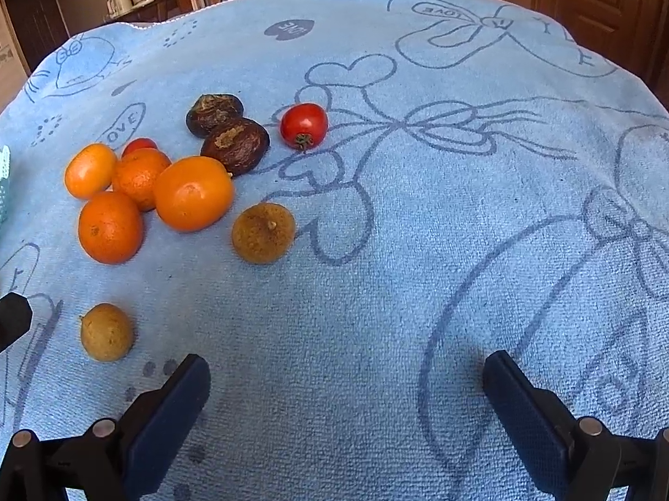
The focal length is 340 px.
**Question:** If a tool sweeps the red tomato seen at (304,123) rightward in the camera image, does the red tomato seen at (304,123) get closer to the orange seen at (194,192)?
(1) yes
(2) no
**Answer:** (2)

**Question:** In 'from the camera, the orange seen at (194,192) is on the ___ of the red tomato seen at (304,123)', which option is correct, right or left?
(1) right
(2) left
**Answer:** (2)

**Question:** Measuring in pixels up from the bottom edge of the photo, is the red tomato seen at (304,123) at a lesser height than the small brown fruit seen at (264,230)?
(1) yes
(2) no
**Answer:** (2)

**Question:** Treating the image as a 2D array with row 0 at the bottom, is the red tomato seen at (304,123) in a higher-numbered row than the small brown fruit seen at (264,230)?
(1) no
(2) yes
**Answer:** (2)

